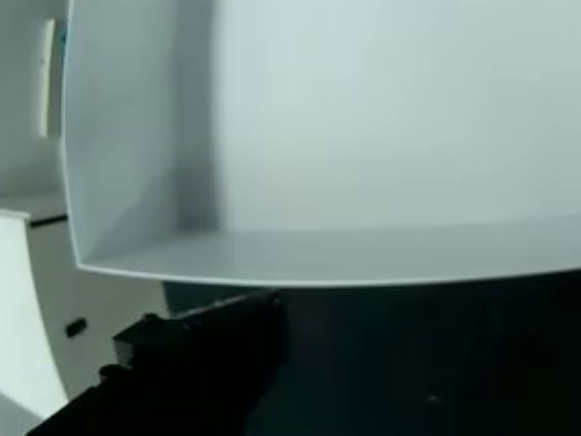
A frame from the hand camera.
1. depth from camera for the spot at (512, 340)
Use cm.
about 32.7cm
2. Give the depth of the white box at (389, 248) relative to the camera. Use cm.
about 27.7cm
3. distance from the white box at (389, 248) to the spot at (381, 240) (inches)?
about 0.9in
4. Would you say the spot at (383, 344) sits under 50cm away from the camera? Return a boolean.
true
